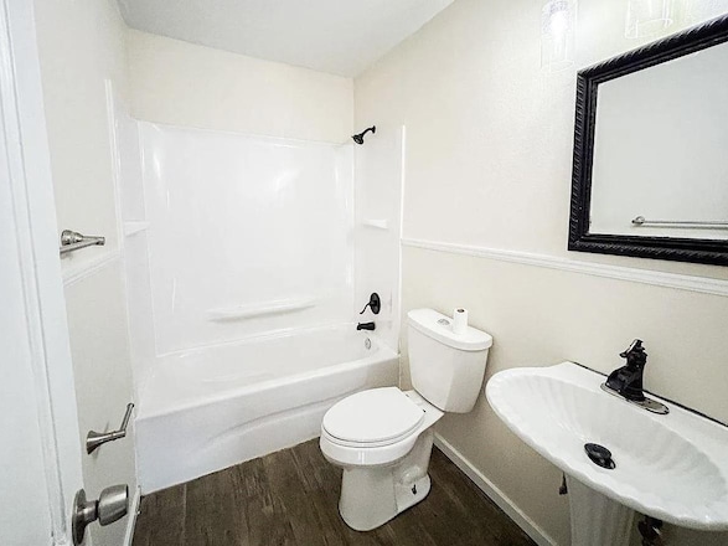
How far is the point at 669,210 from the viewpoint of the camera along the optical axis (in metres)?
0.96

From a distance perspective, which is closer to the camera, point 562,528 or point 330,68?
point 562,528

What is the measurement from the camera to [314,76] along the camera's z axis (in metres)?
2.47

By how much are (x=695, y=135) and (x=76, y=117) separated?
1.72m

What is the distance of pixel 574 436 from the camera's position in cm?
104

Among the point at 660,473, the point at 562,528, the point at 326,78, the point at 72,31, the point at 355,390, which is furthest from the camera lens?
the point at 326,78

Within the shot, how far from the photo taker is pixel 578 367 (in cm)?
119

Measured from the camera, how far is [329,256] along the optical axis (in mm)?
2739

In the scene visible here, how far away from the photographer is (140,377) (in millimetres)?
1920

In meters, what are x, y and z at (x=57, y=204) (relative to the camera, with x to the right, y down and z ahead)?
(-0.73, -0.16, 0.86)

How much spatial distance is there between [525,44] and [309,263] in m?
1.89

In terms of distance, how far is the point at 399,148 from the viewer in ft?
6.87

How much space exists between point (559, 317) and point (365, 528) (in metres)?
1.18

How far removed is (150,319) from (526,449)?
219cm

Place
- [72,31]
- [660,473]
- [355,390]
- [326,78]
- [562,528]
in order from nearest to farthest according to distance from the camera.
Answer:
[660,473]
[72,31]
[562,528]
[355,390]
[326,78]

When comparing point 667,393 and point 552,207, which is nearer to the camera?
point 667,393

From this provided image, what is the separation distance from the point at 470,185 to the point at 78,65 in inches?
58.4

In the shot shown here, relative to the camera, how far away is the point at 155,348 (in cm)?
225

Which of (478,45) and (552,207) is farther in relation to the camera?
(478,45)

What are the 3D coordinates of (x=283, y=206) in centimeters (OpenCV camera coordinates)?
(-58, -48, 254)

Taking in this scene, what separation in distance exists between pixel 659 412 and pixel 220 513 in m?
1.72

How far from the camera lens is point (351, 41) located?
2037mm

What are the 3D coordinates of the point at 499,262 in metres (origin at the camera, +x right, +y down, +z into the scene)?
(0.58, -0.05, 1.49)
